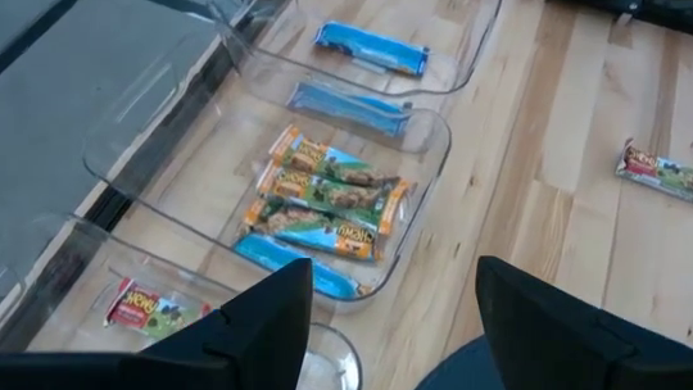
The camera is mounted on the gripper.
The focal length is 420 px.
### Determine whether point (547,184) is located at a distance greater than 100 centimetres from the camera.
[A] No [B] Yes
[A]

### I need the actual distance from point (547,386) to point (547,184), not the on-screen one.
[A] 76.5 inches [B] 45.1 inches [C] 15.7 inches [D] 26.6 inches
[C]

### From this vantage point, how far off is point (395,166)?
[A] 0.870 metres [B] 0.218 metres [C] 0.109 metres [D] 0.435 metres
[D]

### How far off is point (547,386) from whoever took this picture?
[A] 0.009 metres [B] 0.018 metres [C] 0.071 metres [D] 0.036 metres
[C]

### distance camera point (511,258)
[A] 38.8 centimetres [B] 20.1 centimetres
[A]

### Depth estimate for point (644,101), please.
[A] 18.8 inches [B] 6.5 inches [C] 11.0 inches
[A]

